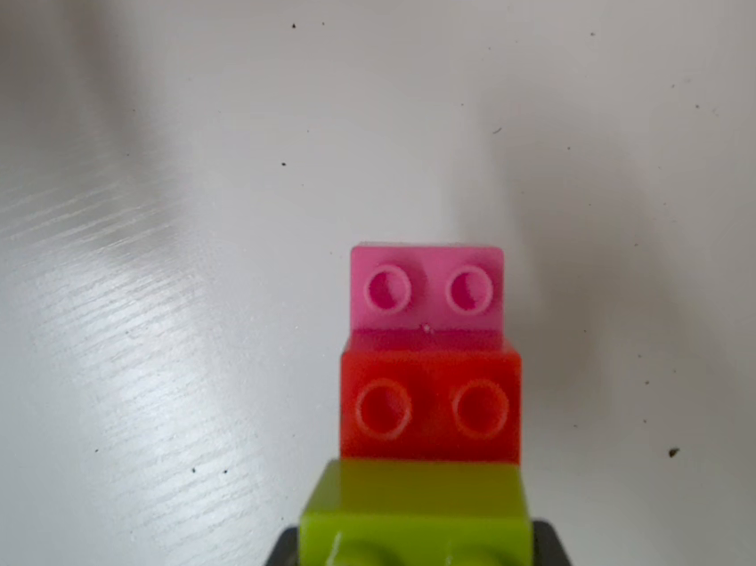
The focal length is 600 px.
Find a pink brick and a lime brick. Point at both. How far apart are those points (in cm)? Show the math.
Pink brick: at (419, 287), depth ~ 10.9 cm
Lime brick: at (413, 536), depth ~ 7.8 cm
Offset in the image plane ~ 2.7 cm
Depth offset = 10.9 - 7.8 = 3.1 cm
Distance = sqrt(offset in the image plane**2 + depth offset**2) = sqrt(2.7**2 + 3.1**2) = 4.1 cm
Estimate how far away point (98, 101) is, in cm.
21.0
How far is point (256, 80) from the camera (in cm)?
21.0
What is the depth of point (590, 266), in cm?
21.4
